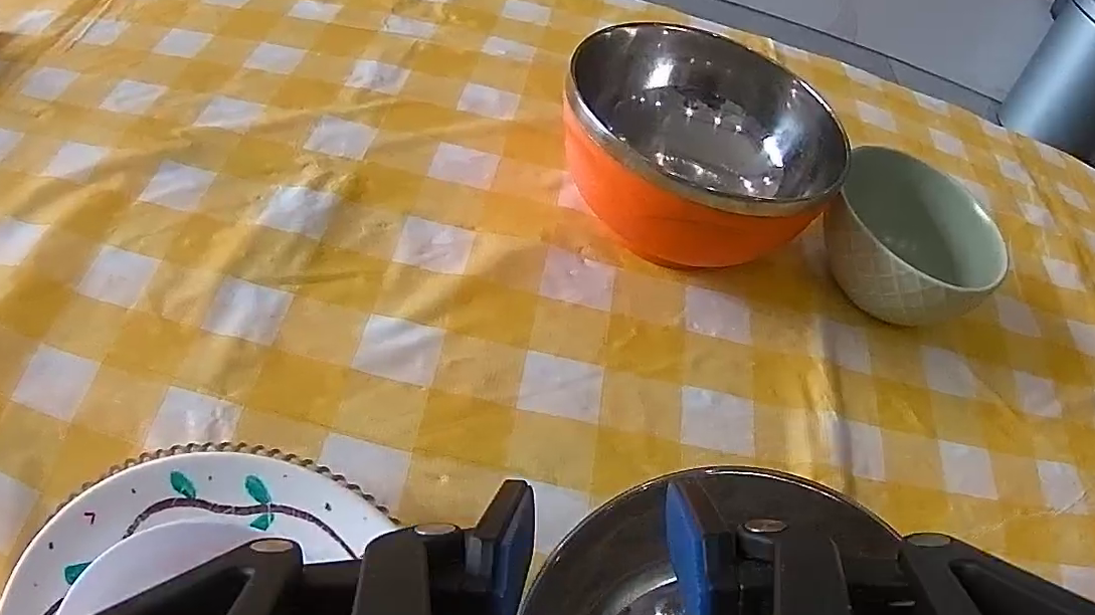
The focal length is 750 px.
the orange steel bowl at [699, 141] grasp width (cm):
11
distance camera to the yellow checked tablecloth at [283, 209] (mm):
294
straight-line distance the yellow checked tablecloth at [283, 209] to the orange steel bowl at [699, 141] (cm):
18
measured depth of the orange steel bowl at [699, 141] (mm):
330
